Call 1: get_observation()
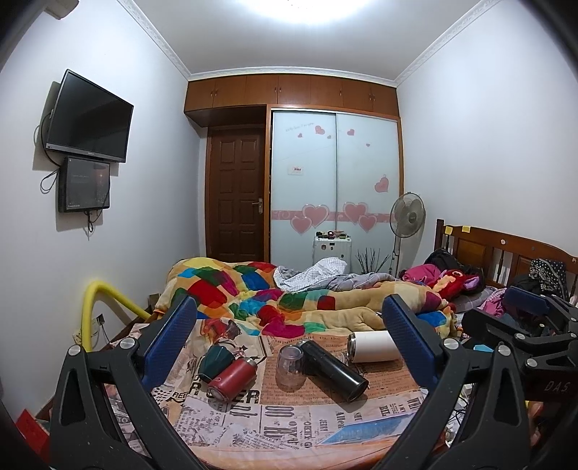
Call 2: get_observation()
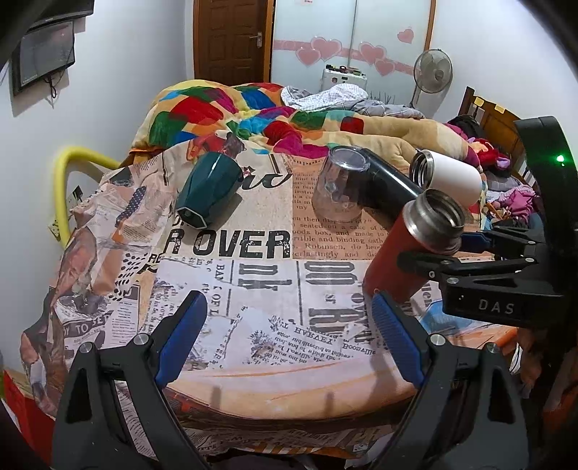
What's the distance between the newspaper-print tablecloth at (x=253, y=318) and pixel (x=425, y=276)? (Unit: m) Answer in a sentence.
It's about 0.16 meters.
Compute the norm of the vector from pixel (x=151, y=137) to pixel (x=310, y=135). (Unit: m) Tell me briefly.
Just about 0.54 meters.
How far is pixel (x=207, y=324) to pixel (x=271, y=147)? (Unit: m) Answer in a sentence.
That's roughly 0.54 meters.
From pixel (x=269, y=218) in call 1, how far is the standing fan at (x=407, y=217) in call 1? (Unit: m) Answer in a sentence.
The distance is about 1.38 meters.
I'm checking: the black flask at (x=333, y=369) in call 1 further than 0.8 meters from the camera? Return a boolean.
false
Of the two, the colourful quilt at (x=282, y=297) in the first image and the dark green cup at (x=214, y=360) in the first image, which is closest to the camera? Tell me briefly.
the dark green cup
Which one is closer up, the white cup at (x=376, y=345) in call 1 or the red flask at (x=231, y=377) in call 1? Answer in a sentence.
I'd say the red flask.
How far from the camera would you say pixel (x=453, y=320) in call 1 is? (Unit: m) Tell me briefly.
About 0.81 meters.
